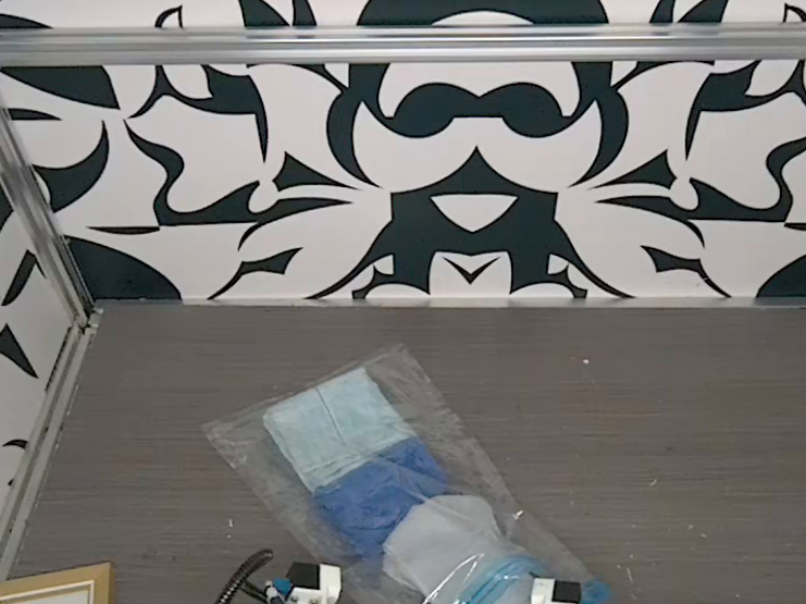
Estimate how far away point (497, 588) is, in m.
0.788
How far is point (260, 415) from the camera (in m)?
1.068
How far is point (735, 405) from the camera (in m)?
1.122
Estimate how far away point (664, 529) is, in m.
1.001
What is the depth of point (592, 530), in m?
0.996
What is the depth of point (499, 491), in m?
1.019
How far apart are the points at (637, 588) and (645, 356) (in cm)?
37.5
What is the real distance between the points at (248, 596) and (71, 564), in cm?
32.7
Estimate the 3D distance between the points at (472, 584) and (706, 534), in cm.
34.9
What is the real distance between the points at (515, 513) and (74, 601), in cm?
50.8
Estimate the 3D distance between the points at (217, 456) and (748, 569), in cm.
65.7
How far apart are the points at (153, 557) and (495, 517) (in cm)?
40.3
